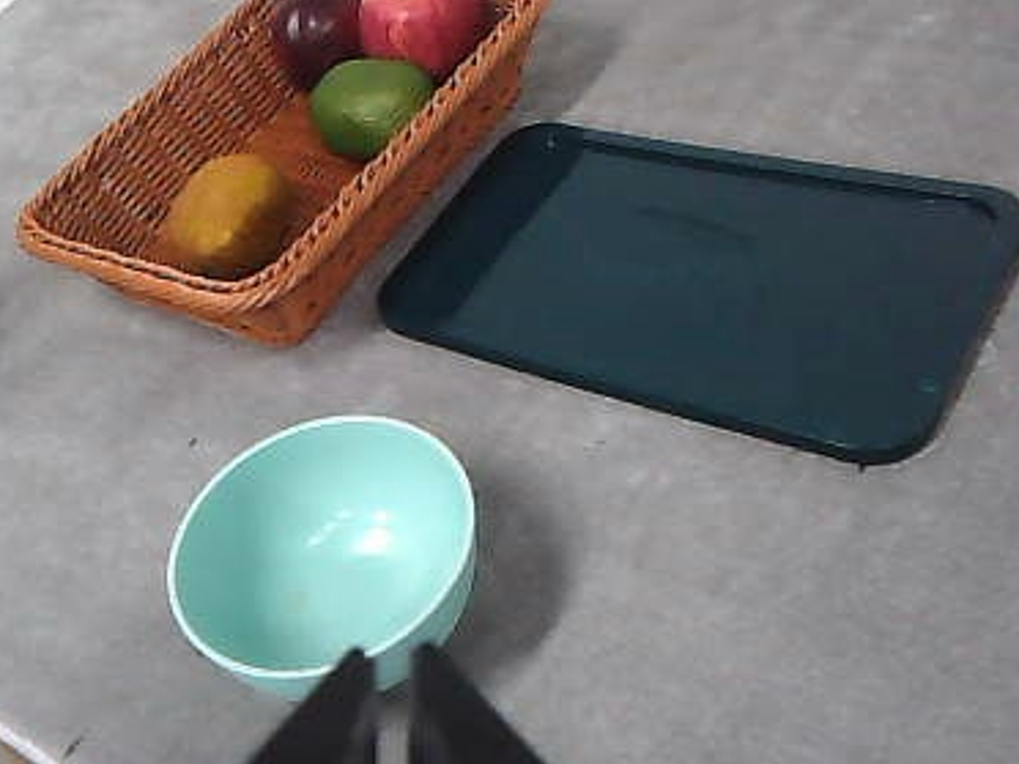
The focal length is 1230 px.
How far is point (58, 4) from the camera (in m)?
0.97
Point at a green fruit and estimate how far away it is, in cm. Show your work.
Location: (368, 99)
Endpoints: (326, 141), (400, 61)
Size in the image = sqrt((400 - 326)^2 + (141 - 61)^2) = 109 px
True size: about 5.8 cm
Depth = focal length * true size / size in the image = 1230 * 5.8 / 109 = 65.4 cm
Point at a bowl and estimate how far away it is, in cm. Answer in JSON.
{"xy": [324, 546], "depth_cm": 49.7}
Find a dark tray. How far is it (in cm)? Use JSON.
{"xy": [806, 305], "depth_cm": 53.7}
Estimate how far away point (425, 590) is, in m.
0.47
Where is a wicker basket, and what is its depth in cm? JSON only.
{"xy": [228, 99], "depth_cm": 72.9}
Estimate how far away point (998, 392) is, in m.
0.48
